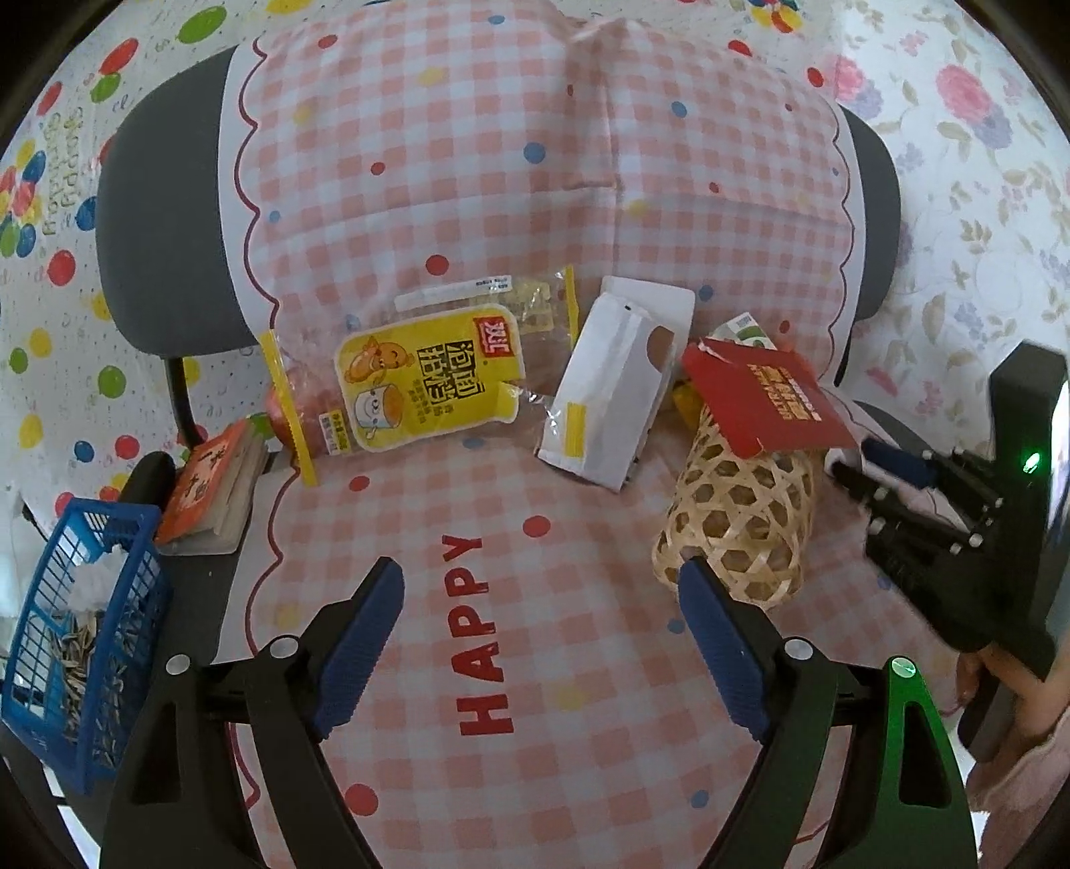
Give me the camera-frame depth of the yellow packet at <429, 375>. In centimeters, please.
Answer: Its depth is about 26.8 centimeters.
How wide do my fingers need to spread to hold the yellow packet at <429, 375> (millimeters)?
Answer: Somewhere near 81 millimeters.
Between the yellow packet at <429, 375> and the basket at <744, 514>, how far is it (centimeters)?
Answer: Best guess: 21.1 centimeters.
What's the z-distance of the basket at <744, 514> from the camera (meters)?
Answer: The depth is 0.145 meters.
